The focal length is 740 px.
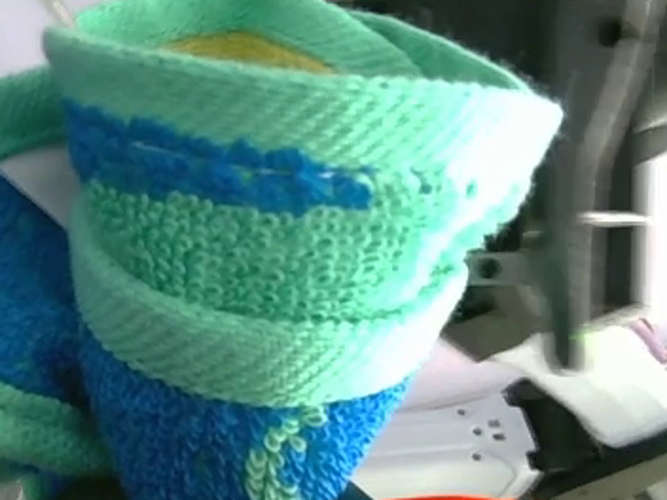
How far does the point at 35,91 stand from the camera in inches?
3.69

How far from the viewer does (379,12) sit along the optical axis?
20.8cm

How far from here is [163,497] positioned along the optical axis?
3.15 inches

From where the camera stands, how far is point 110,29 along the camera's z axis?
0.09 meters

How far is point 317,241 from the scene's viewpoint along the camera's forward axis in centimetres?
7.3

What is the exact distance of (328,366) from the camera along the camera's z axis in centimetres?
7.7

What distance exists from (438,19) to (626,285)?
0.08 metres

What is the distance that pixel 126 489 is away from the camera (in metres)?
0.08

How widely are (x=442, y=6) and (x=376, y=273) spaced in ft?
0.45

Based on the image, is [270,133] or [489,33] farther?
[489,33]

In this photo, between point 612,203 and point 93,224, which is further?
point 612,203

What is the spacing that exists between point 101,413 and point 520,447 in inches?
18.02

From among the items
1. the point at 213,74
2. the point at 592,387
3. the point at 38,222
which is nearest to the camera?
the point at 213,74

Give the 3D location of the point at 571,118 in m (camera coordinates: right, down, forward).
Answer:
(0.045, -0.025, 0.152)

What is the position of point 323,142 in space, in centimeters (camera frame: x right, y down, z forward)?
(-0.1, -1.0, 6.9)

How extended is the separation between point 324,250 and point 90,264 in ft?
0.09

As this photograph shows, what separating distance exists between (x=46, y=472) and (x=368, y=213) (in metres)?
0.06

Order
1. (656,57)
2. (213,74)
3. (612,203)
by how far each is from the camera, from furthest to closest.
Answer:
(656,57), (612,203), (213,74)

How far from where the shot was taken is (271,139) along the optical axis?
0.07m

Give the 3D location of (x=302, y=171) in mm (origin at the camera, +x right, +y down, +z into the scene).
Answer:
(-3, -7, 70)

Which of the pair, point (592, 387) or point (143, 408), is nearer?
point (143, 408)

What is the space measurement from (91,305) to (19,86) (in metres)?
0.03

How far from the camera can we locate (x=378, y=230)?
0.07 m
